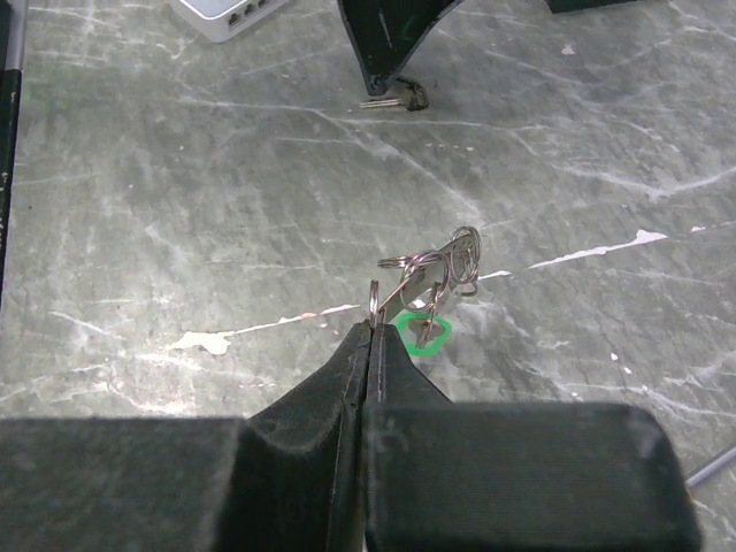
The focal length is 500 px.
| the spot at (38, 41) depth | 419 millimetres. |
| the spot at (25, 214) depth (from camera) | 349 millimetres. |
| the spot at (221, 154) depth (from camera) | 365 millimetres. |
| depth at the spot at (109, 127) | 379 millimetres. |
